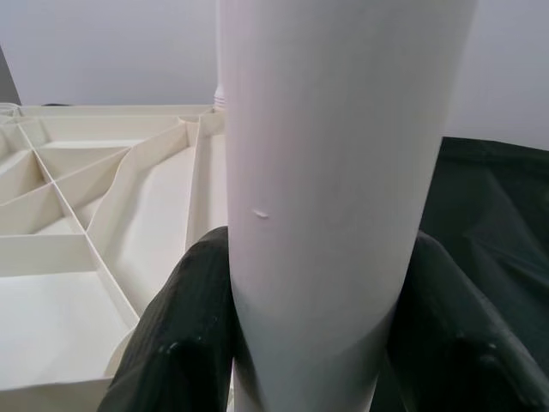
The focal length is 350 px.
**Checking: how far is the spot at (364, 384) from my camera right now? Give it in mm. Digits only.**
72

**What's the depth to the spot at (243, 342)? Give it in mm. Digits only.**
68

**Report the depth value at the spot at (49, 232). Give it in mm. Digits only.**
277

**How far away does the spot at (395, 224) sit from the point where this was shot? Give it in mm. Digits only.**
56

